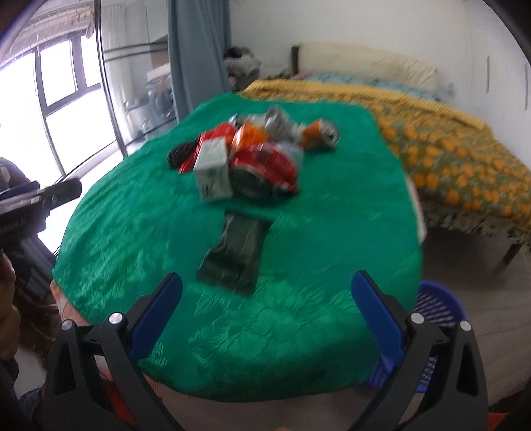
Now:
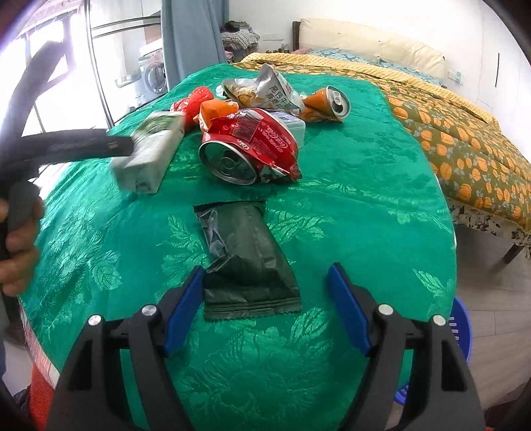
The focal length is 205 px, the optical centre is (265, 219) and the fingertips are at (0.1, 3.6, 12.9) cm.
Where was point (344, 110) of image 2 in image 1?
[335, 137]
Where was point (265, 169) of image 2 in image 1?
[275, 187]
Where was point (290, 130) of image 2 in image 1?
[292, 157]
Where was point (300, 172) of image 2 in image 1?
[300, 188]
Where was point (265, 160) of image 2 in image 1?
[275, 180]
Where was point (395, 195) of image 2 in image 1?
[371, 200]
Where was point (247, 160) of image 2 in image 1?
[262, 180]
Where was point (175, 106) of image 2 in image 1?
[202, 137]
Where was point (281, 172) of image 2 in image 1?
[286, 189]
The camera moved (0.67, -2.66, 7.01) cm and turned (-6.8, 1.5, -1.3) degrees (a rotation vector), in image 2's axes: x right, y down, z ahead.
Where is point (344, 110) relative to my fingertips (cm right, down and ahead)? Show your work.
In image 1: (335, 137)
Lens distortion: too large to triangulate
Depth ≈ 25.6 cm
Right of the camera ≈ 11.6 cm
Down from the camera ≈ -16.1 cm
Offset = (right, down, depth) - fingertips = (11.6, -16.1, 25.6) - (0.1, 3.6, 12.9) = (11.5, -19.7, 12.7) cm
Between the fingers? no
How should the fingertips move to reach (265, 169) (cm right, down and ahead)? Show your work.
In image 1: (275, 187)
Lens distortion: small
With the camera's turn undone = (275, 187) rotated by (6.8, -1.5, 1.3) degrees = (271, 162)
Disparity in y = 162 - 169 = -7 px, too small to triangulate
Depth ≈ 15.2 cm
Right of the camera = (x - centre x) · depth / focal length = (265 - 265) · 15.2 / 205 = 0.0 cm
Down from the camera = (y - centre y) · depth / focal length = (169 - 219) · 15.2 / 205 = -3.7 cm
Offset = (right, down, depth) - fingertips = (0.0, -3.7, 15.2) - (0.1, 3.6, 12.9) = (-0.1, -7.3, 2.3) cm
Between the fingers? no
